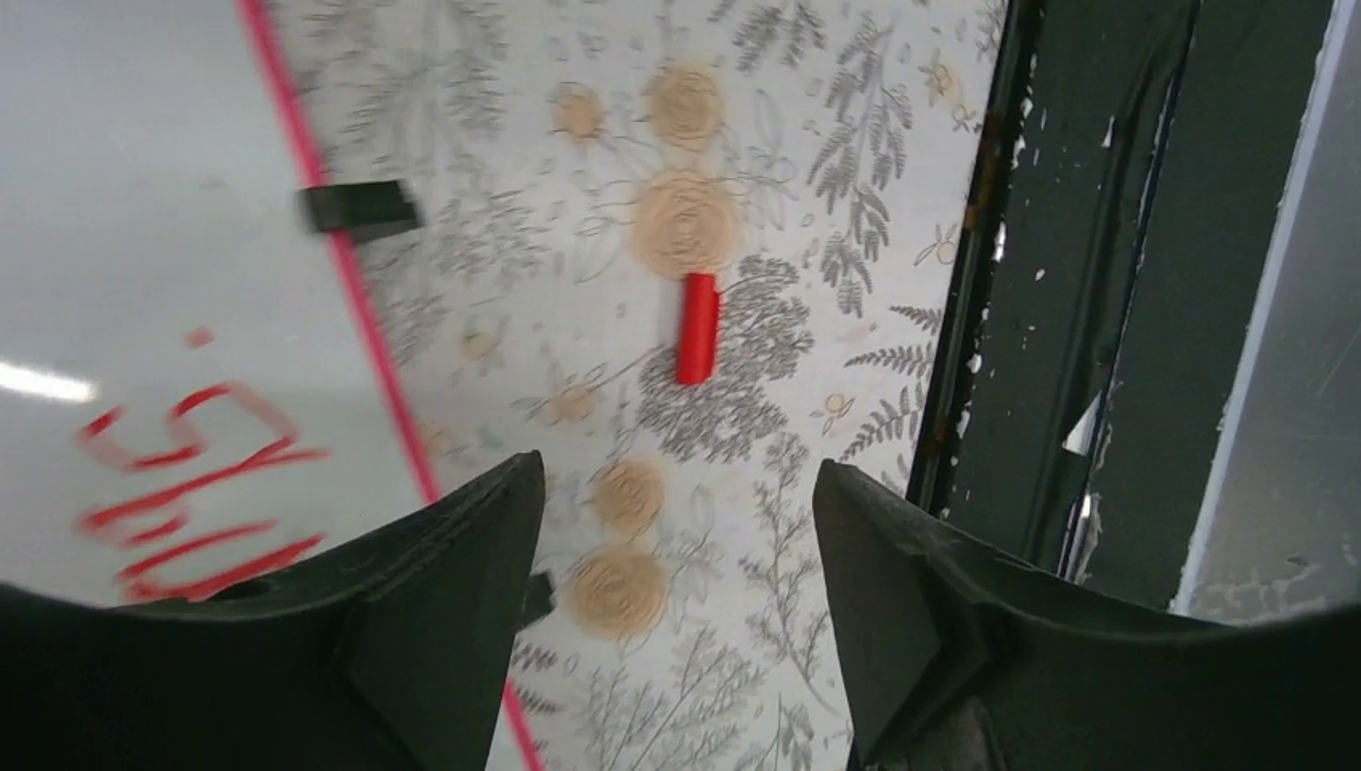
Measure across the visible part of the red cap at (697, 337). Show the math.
True span ≈ 4.1 cm
Opposite edges: (695, 385), (700, 274)
Span in the image = √((700 − 695)² + (385 − 274)²) = 111 px
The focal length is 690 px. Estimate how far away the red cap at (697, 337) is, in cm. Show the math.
Depth = focal length × true span ÷ span in the image = 690 × 4.1 ÷ 111 = 25.5 cm
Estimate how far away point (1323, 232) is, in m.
0.29
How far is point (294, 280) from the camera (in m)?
0.20
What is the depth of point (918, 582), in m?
0.08
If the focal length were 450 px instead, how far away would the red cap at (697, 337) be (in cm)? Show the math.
Depth = focal length × true span ÷ span in the image = 450 × 4.1 ÷ 111 = 16.6 cm
